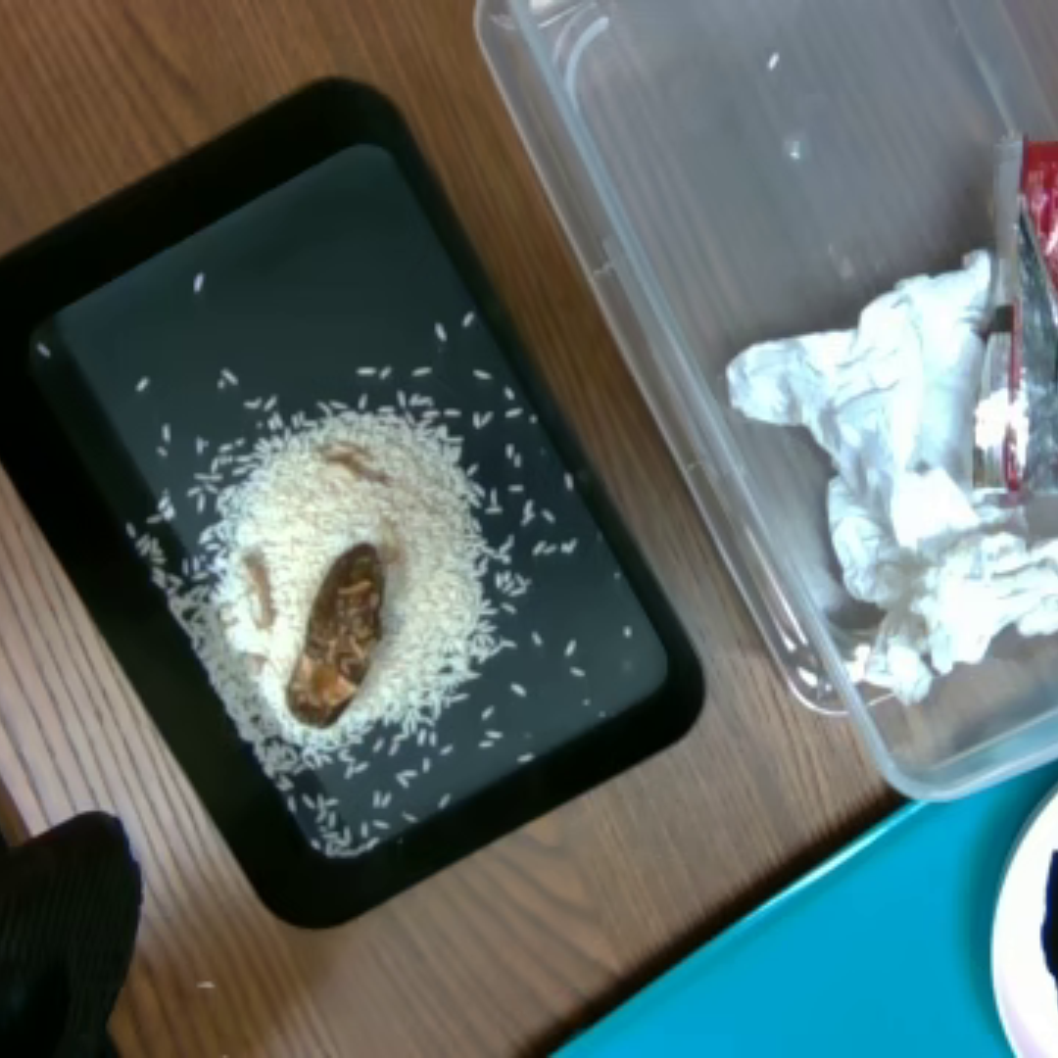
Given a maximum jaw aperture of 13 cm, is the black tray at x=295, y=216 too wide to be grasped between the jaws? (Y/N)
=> Y
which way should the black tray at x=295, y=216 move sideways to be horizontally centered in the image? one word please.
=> right
